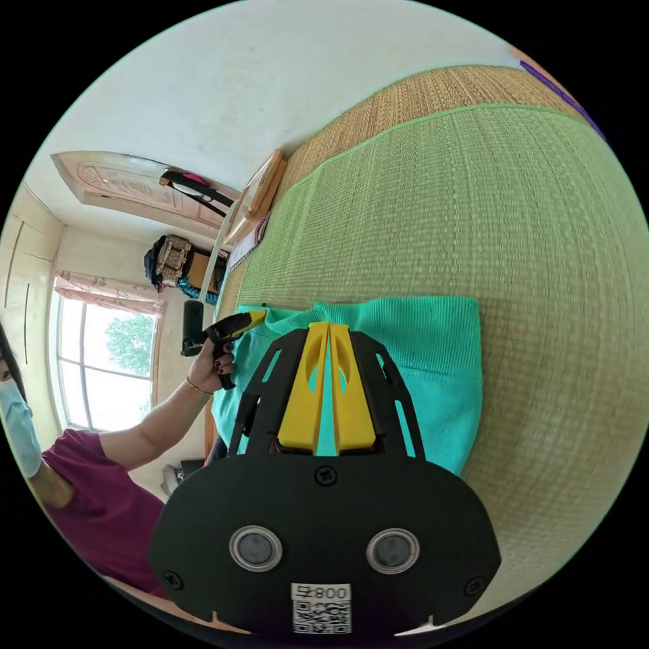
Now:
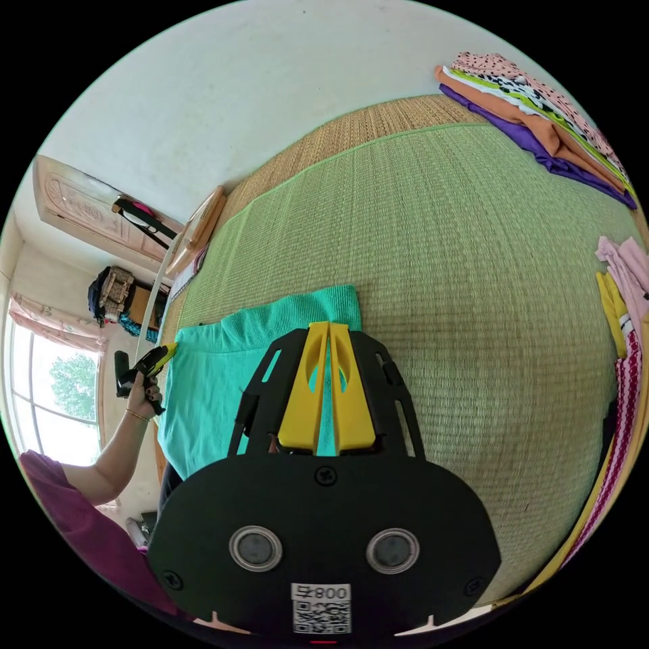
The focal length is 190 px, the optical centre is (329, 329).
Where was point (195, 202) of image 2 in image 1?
[251, 168]
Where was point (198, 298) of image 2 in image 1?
[260, 272]
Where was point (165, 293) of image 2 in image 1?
[225, 260]
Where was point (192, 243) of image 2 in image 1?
[251, 212]
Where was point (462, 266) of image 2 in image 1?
[598, 315]
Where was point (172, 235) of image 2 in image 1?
[229, 203]
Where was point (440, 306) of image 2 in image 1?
[571, 362]
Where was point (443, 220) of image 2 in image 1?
[583, 243]
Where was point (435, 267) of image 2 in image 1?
[574, 308]
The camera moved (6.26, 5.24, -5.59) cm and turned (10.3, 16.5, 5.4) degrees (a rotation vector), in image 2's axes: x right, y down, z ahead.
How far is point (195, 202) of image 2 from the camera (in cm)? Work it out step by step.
In image 1: (251, 168)
Lens distortion: too large to triangulate
Depth ≈ 79.8 cm
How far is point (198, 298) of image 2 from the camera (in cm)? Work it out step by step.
In image 1: (260, 272)
Lens distortion: too large to triangulate
Depth ≈ 56.6 cm
